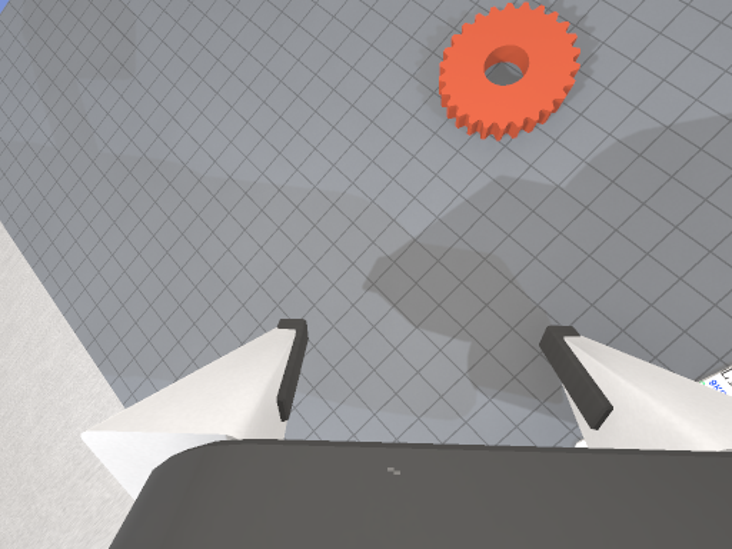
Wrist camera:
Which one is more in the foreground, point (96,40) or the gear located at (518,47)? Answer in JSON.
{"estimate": "gear located at (518,47)"}

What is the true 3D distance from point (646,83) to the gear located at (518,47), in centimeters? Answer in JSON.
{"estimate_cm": 4.2}

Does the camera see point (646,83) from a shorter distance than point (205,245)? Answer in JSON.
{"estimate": true}

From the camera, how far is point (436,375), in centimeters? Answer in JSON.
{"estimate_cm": 10.8}

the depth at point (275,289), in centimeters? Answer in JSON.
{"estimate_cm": 12.5}

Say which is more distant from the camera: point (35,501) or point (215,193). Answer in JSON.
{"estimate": "point (35,501)"}

